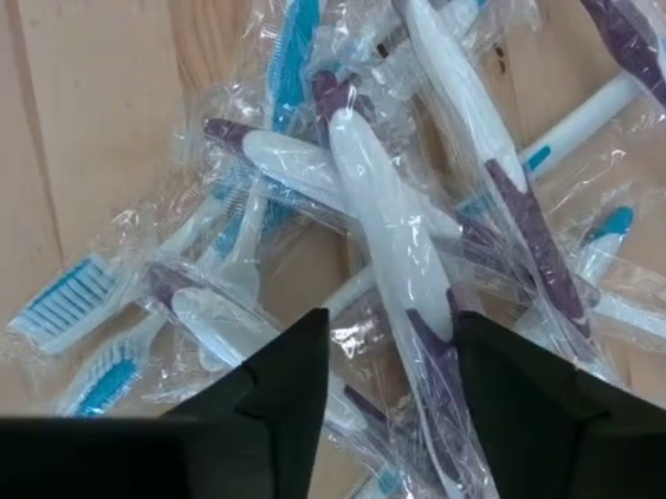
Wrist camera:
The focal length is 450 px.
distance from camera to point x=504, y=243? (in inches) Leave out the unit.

4.6

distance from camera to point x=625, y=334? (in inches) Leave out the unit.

5.5

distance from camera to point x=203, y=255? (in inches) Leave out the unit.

5.1

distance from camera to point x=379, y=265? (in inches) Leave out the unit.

4.2

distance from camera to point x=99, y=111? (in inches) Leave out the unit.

5.4

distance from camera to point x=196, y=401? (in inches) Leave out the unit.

2.5

